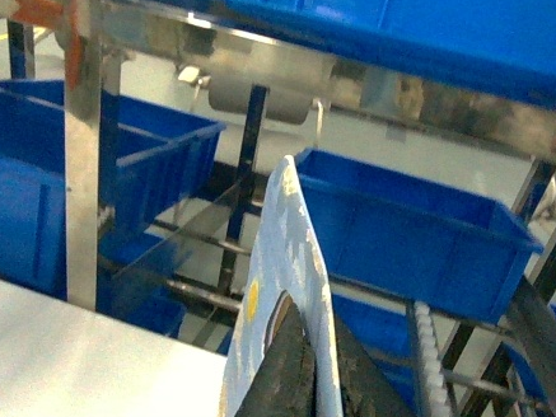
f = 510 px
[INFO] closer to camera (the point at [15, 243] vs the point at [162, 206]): The point at [15, 243].
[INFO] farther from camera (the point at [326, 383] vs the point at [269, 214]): The point at [269, 214].
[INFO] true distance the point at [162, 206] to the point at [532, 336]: 71.6 centimetres.
